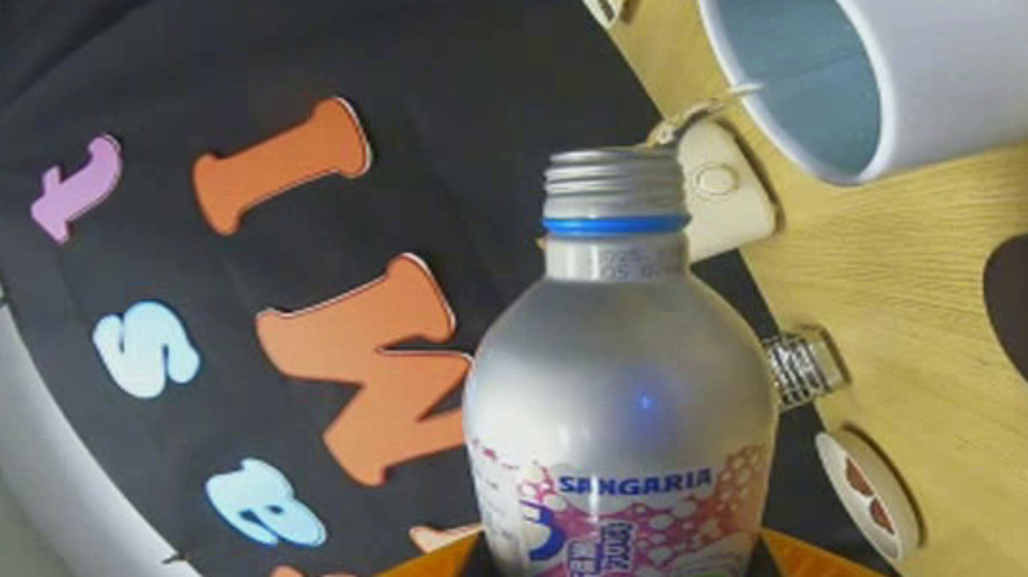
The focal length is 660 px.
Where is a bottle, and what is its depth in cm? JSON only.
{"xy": [624, 405], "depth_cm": 10.3}
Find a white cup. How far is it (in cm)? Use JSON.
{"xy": [946, 31], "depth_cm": 7.9}
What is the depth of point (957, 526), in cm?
39.0
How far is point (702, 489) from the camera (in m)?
0.109
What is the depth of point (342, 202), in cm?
76.8
